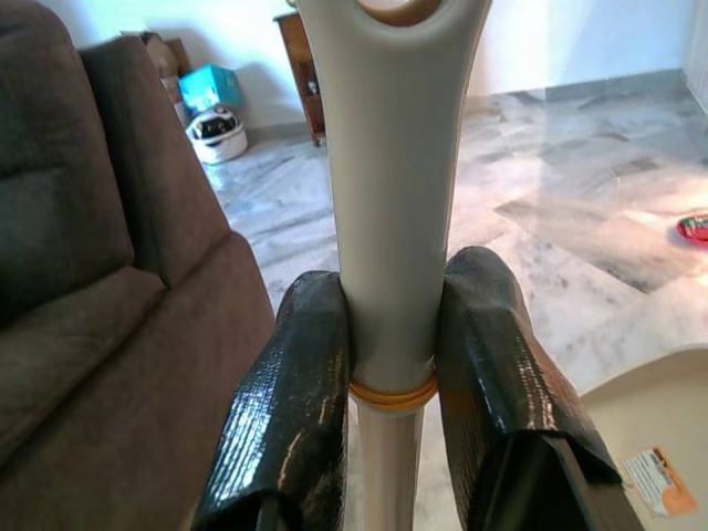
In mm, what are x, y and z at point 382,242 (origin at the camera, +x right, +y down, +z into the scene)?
(4, -3, 75)

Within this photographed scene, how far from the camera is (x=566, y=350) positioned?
0.951m

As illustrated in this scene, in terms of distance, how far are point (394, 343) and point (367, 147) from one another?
0.129 feet

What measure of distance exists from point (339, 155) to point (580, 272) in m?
1.199

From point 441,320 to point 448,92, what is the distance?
0.143ft

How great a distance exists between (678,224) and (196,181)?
3.853ft

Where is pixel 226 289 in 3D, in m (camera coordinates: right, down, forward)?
(-0.239, 0.048, 0.824)

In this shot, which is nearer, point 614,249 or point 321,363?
point 321,363

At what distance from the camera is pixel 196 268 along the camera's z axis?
787mm

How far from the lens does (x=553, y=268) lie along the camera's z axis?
116.6 centimetres

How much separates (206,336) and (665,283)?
3.300ft

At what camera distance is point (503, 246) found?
50.81 inches

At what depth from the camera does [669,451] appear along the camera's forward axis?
0.429 meters

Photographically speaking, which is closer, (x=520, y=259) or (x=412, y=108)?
(x=412, y=108)

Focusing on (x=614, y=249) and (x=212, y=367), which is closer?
(x=212, y=367)

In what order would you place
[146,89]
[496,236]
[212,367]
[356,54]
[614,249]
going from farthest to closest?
1. [496,236]
2. [614,249]
3. [212,367]
4. [146,89]
5. [356,54]

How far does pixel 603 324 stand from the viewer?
0.980m

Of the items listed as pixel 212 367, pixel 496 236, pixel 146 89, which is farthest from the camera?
pixel 496 236

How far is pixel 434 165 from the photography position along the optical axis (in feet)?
0.226

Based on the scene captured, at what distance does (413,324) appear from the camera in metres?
0.086

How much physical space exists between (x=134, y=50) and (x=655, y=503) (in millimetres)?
847

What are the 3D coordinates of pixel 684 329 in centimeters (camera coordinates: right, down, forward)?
(67.5, 13.6, 92.4)

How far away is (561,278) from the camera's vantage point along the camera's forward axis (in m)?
1.128
